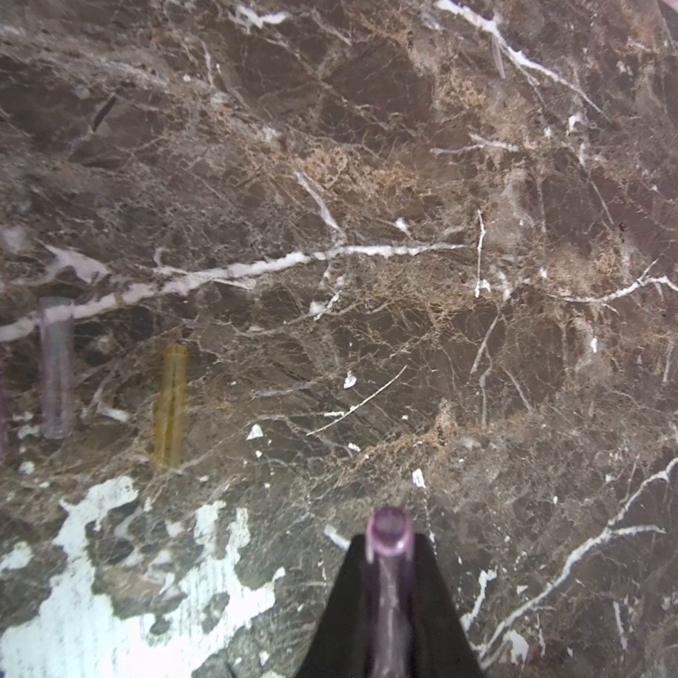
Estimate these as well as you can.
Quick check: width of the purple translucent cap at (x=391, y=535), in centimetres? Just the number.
1.1
